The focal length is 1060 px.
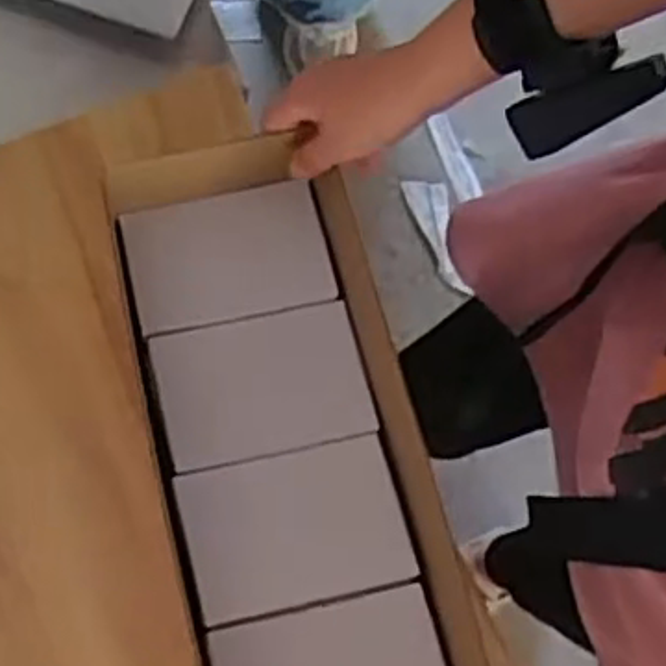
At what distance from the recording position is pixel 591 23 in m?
0.486

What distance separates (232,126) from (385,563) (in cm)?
42.9

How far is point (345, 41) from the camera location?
5.155ft

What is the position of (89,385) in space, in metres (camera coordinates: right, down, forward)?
(-0.194, 0.042, 0.826)

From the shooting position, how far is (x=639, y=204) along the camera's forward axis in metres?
0.553

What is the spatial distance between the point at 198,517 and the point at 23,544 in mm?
237

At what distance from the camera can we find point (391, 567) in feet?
2.064

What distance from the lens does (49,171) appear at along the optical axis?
859 millimetres

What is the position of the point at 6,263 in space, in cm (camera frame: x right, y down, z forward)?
(-26.6, -5.6, 83.3)

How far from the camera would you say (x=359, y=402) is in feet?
2.157

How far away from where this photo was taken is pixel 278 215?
75.8 centimetres

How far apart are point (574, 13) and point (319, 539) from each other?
12.68 inches

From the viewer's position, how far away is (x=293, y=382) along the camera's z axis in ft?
2.159

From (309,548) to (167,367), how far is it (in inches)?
5.44

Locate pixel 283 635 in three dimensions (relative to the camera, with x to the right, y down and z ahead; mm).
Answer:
(-30, 172, 610)

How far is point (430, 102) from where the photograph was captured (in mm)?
554

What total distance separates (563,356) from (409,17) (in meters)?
1.282

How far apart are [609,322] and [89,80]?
27.23 inches
